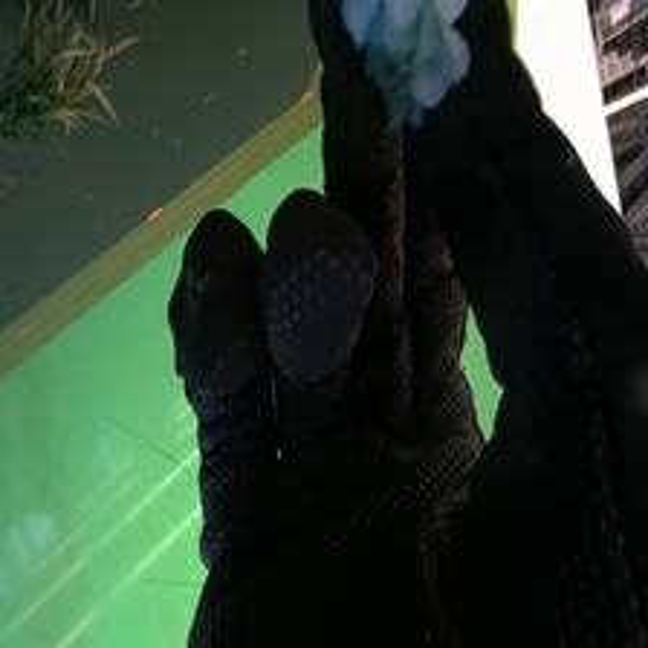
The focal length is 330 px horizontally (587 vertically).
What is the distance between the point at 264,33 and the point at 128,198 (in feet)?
0.430

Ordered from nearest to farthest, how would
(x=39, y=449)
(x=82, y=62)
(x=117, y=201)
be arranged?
(x=82, y=62), (x=117, y=201), (x=39, y=449)

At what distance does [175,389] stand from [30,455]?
0.298 metres

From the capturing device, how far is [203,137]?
252 millimetres

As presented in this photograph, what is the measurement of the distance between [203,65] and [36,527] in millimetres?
855

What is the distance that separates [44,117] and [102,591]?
0.889 metres

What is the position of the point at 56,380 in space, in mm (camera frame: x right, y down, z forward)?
(-603, 74, 721)

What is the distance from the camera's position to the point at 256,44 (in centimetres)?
19.7

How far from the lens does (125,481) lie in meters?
0.772

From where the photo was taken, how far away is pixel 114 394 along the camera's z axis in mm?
760

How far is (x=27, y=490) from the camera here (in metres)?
0.708

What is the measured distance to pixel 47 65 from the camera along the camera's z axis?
0.096 metres

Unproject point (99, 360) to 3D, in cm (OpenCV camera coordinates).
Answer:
(-52.6, 5.1, 75.0)

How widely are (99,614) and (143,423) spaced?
0.266 m

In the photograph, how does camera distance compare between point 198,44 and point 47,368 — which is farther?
point 47,368

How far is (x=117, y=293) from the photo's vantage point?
2.486ft

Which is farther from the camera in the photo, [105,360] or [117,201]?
[105,360]

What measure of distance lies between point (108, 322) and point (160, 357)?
0.392 ft

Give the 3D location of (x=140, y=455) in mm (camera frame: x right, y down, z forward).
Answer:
(-450, 182, 781)

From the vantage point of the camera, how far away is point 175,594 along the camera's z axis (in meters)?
0.814

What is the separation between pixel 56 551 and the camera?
730 millimetres

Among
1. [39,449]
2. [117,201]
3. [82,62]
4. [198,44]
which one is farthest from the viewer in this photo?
[39,449]

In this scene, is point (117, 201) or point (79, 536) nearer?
point (117, 201)
